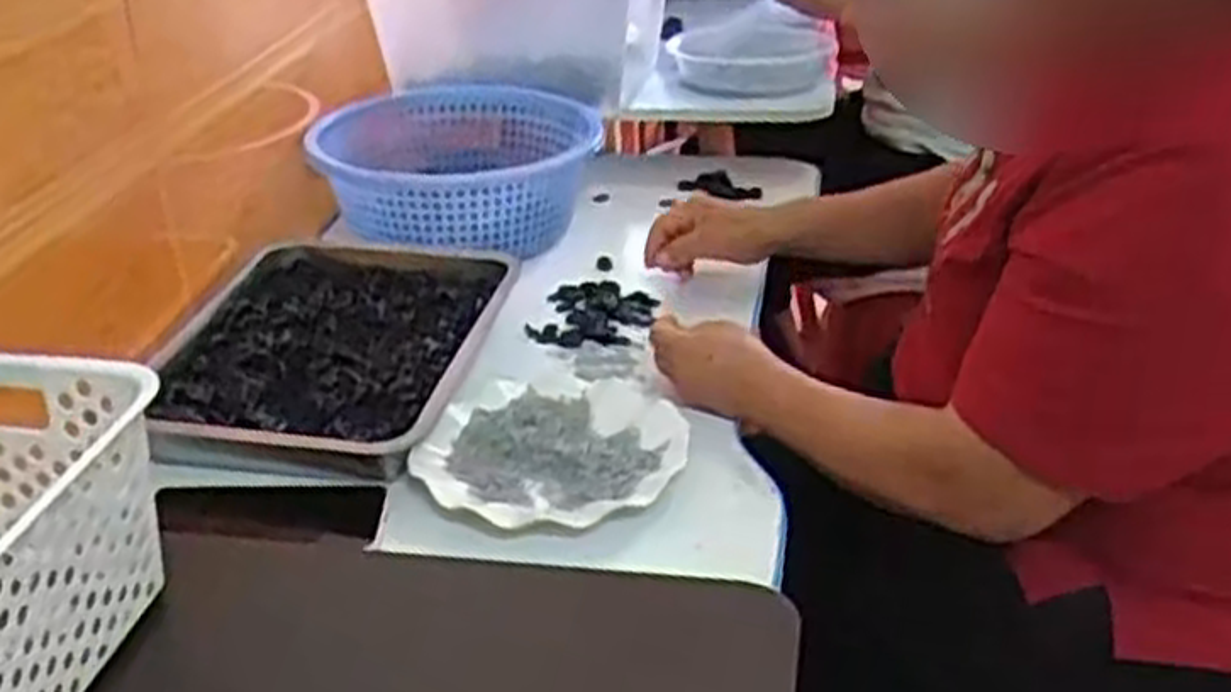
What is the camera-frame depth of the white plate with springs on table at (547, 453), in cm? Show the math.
Opposite edges: (406, 460), (688, 453)
Physical size across the view ≈ 19.9 cm
Apparent size = √((688 − 406)² + (460 − 453)²) = 282 px
Focal length ≈ 1290 px
Distance from the camera = focal length × physical size ÷ apparent size = 1290 × 19.9 ÷ 282 = 91.0 cm
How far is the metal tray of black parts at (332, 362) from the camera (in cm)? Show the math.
Opposite edges: (150, 359), (462, 379)
Physical size across the view ≈ 24.8 cm
Apparent size = √((462 − 150)² + (379 − 359)²) = 313 px
Distance from the camera = focal length × physical size ÷ apparent size = 1290 × 24.8 ÷ 313 = 102.2 cm
